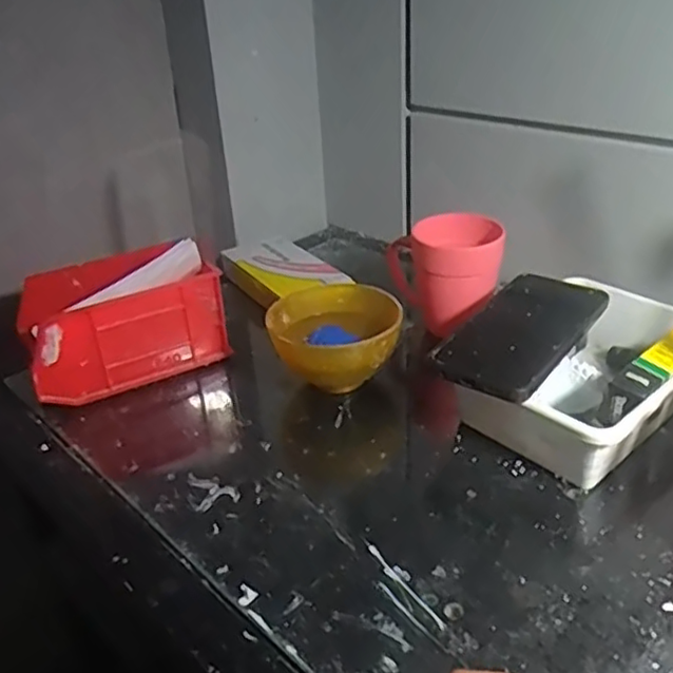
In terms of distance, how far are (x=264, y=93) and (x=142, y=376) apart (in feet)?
1.187

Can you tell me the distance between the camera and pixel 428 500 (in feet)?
1.497

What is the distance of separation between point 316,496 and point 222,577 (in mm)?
87

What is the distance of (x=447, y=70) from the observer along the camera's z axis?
2.432ft

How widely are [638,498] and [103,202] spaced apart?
613mm

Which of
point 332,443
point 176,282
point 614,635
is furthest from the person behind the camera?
point 176,282

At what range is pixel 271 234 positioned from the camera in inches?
32.46

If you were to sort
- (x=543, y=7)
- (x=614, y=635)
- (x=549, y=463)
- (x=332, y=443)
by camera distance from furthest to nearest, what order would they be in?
(x=543, y=7) > (x=332, y=443) > (x=549, y=463) > (x=614, y=635)

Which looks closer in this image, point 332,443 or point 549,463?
point 549,463

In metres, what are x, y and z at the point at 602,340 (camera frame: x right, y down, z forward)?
(0.227, 0.003, 0.582)

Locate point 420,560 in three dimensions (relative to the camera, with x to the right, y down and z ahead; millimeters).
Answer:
(51, 136, 415)

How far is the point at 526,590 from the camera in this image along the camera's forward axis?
393 mm

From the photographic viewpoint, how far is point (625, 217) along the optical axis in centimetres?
63.2

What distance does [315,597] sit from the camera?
39.6cm

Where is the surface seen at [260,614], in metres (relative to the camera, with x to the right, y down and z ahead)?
(-0.044, 0.158, 0.390)

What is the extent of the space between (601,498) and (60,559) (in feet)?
1.566

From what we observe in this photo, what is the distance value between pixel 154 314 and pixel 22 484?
0.601 feet

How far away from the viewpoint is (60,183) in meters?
0.700

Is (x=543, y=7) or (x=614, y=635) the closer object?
(x=614, y=635)

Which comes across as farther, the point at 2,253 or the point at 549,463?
the point at 2,253

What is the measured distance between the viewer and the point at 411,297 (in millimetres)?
666

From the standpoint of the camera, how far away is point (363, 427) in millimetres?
531

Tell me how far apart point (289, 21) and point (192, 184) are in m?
0.209
